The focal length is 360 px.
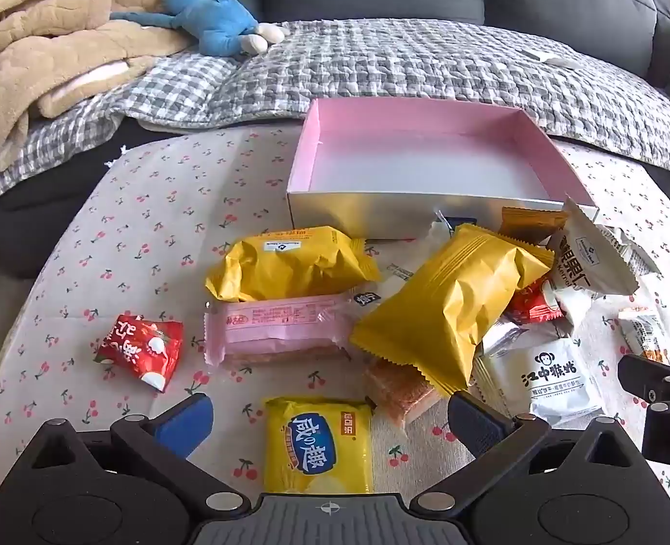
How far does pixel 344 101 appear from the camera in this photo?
1.260 feet

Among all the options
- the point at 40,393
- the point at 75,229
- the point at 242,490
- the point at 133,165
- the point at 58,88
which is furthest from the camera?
the point at 58,88

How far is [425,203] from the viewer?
0.25 metres

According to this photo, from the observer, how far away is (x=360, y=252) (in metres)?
0.27

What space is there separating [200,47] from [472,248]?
69.1 centimetres

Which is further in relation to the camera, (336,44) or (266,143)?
(336,44)

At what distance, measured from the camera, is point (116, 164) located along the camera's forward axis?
42.3 centimetres

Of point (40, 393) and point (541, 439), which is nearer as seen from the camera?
point (541, 439)

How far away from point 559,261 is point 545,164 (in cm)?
18.2

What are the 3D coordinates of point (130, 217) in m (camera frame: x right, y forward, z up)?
(-0.217, 0.338, 0.063)

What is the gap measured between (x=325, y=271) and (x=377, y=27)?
0.68 meters

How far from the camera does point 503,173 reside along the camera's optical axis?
13.55 inches

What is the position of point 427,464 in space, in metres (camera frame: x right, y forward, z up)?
(0.050, 0.169, -0.101)

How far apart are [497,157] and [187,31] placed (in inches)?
27.33

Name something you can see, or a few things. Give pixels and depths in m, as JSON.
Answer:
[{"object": "yellow cracker packet", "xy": [319, 453], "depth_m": 0.162}, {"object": "red packet", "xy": [142, 349], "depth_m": 0.203}, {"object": "blue plush toy", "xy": [215, 17], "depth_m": 0.576}, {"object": "pink wafer pack", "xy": [278, 329], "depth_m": 0.209}]

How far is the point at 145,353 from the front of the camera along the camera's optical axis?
204 mm

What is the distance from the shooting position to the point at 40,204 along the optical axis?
1.807 ft

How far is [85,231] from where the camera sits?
1.091 ft
